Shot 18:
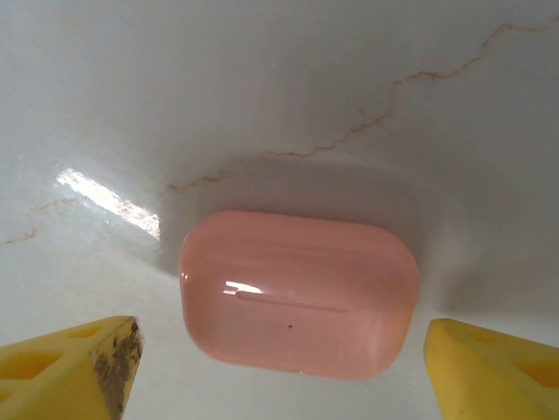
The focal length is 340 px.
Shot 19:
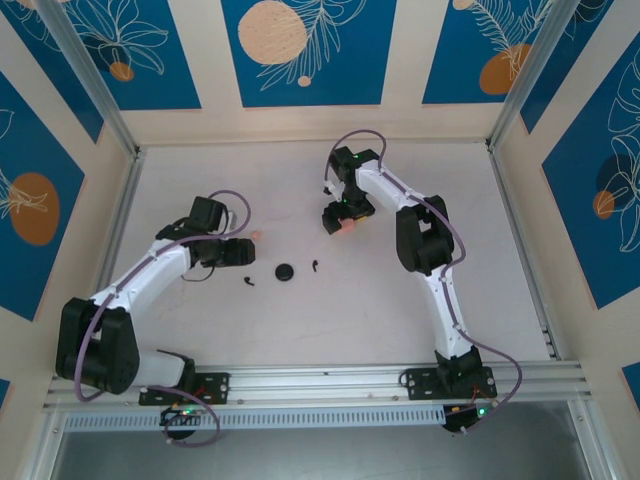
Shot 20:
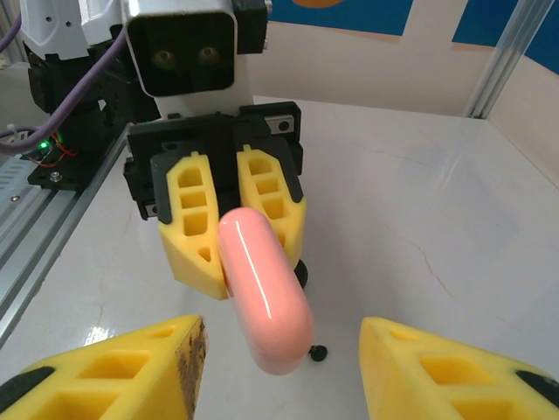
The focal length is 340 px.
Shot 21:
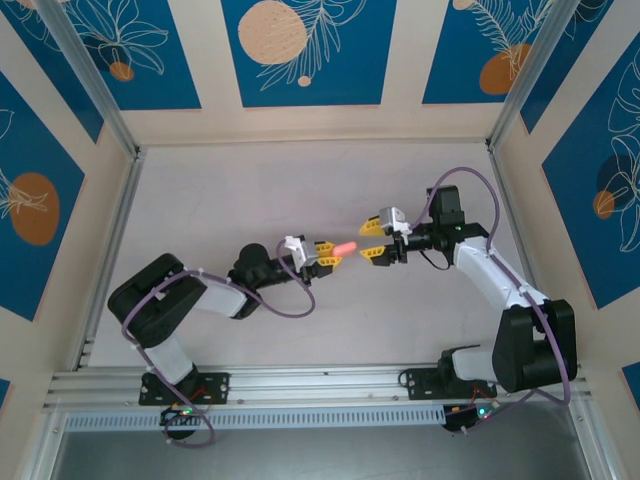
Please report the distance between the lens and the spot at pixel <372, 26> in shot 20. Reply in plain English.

68.9 cm.

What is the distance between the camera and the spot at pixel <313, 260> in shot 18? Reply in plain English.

8.0 cm.

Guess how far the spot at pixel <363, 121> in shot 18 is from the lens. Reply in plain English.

8.0 cm from the camera.

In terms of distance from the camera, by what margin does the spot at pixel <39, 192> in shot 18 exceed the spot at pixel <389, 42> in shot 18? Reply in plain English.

Estimated 2.7 cm.

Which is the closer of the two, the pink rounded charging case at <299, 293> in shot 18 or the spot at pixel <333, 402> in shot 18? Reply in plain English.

Pretty sure it's the pink rounded charging case at <299, 293> in shot 18.

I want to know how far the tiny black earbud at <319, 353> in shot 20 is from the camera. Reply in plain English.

29.7 cm or so.

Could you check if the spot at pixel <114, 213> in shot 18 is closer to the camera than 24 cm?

Yes.

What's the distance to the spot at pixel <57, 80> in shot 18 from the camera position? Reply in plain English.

Around 8.5 cm.

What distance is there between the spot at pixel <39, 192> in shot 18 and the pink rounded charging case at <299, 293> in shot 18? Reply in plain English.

That's roughly 8.1 cm.

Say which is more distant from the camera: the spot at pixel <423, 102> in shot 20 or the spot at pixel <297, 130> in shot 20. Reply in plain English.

It's the spot at pixel <423, 102> in shot 20.

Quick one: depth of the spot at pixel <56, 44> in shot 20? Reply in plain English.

The depth is 37.0 cm.

